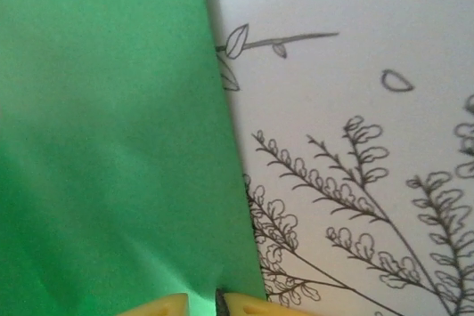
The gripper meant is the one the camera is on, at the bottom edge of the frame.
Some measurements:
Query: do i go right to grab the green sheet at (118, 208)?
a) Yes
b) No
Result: b) No
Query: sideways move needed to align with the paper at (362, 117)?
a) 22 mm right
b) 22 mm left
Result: a) 22 mm right
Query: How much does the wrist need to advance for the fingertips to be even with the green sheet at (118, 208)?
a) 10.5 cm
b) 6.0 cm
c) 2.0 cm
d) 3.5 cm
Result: c) 2.0 cm
